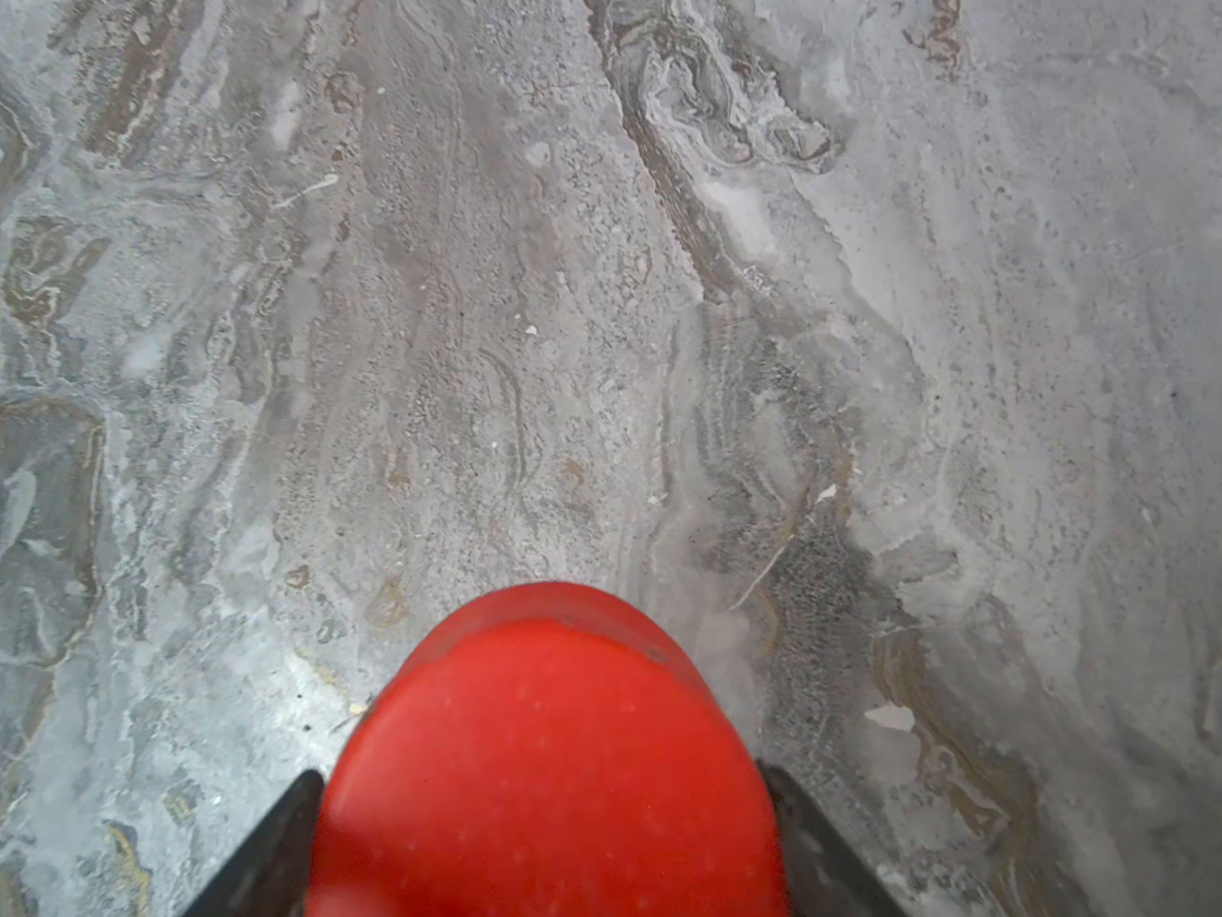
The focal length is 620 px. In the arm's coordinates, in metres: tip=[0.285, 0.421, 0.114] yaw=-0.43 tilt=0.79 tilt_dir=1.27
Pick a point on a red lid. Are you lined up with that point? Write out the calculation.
Red lid: at (549, 862)
Where the gripper would land if lowered vertically: (551, 806)
Gap right in the image ≈ 0.003 m
Gap up in the image ≈ 0.000 m
Image right, in the arm's axes = (cos(yaw), sin(yaw)) = (cos(-0.43), sin(-0.43)) = (0.909, -0.417)
Image up, in the arm's axes = (-sin(yaw), cos(yaw)) = (0.417, 0.909)
Move = gap right · image right + gap up · image up = 0.003 · (0.909, -0.417) + 0.000 · (0.417, 0.909) = (0.003, -0.001) m
Target = tip + move = (0.285, 0.421) + (0.003, -0.001) = (0.288, 0.420) m
Length of the move = √(0.003² + (-0.001)²) = 0.003 m
Lined up (within 0.02 m)? 0.003 < 0.02, so yes
